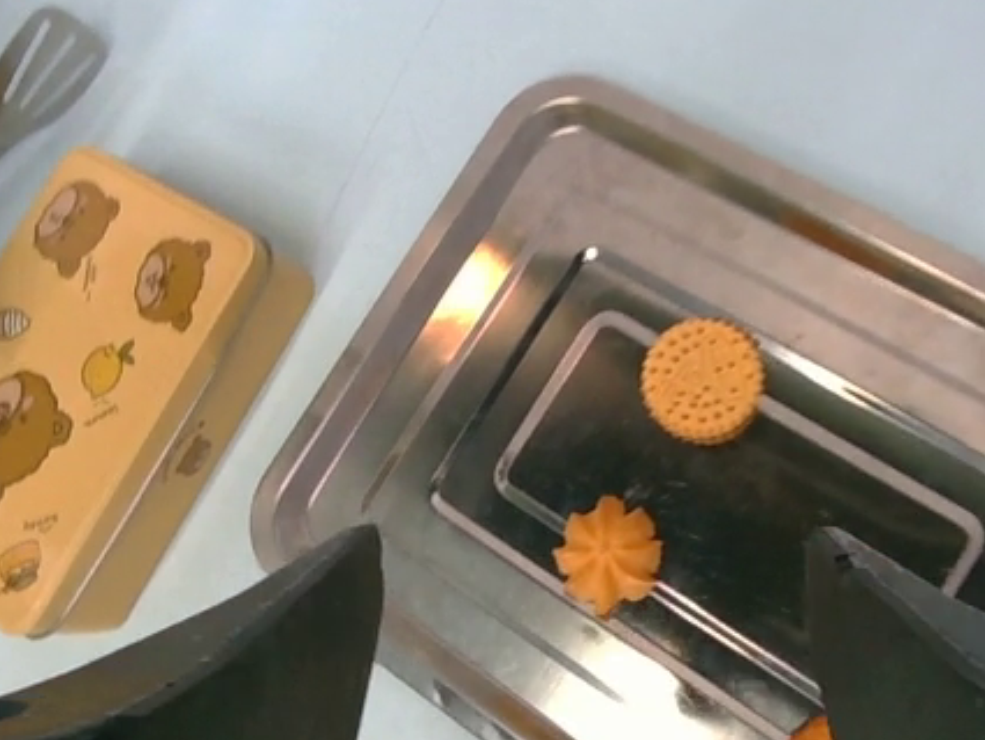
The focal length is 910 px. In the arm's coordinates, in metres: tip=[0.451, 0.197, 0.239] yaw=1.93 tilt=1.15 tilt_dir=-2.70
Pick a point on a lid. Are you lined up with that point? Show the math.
Lid: pixel (12, 467)
Where the gripper would land, going straight down: (705, 624)
Error right in the picture ≈ -0.279 m
Error up in the picture ≈ 0.064 m
Picture right, in the arm's axes = (cos(yaw), sin(yaw)) = (cos(1.93), sin(1.93)) = (-0.352, 0.936)
Picture up, in the arm's axes = (-sin(yaw), cos(yaw)) = (-0.936, -0.352)
Move = error right × picture right + error up × picture up = -0.279 × (-0.352, 0.936) + 0.064 × (-0.936, -0.352) = (0.038, -0.284) m
New position = tip + move = (0.451, 0.197) + (0.038, -0.284) = (0.489, -0.087) m
Distance to move = √(0.038² + (-0.284)²) = 0.287 m
Lined up (within 0.02 m)? 0.287 ≥ 0.02, so no
